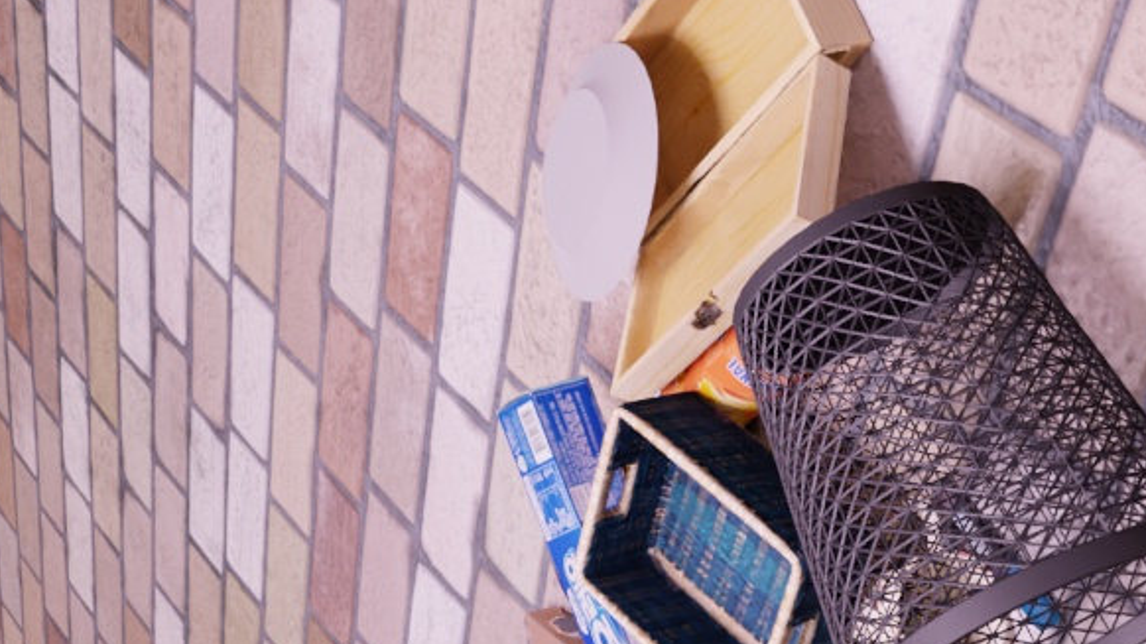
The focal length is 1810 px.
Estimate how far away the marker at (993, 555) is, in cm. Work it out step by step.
Edge pixels: (947, 514), (1056, 628)
True span across the view ~ 9.7 cm
Span in pixels = sqrt((1056 - 947)**2 + (628 - 514)**2) = 158 px
Distance = focal length * true span / span in pixels = 1810 * 9.7 / 158 = 111.1 cm
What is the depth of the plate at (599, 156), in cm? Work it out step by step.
Edge pixels: (614, 42), (585, 302)
True span across the view ~ 17.7 cm
Span in pixels = sqrt((614 - 585)**2 + (302 - 42)**2) = 262 px
Distance = focal length * true span / span in pixels = 1810 * 17.7 / 262 = 122.3 cm
